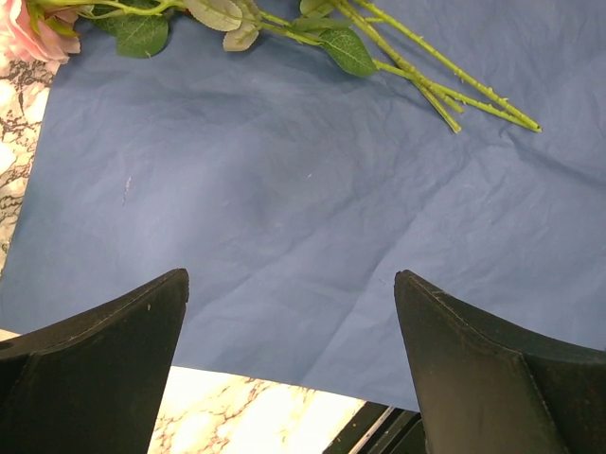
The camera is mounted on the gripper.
Question: Longest side of the leaf @ (x=342, y=43) — how long (centimeters)? Reply in plain English.
Answer: My estimate is 4.5 centimetres.

Question: What would you say the width of the leaf @ (x=342, y=43) is (centimeters)? Reply in plain English.
Answer: Just about 2.4 centimetres.

Question: what is distance of the pink rose @ (x=24, y=44) to the camera
Use centimeters. Reply in plain English.
Answer: Its depth is about 21.5 centimetres.

Question: Find the depth of the blue sheet @ (x=263, y=170). Use centimeters. Reply in plain English.
Answer: About 30.0 centimetres from the camera.

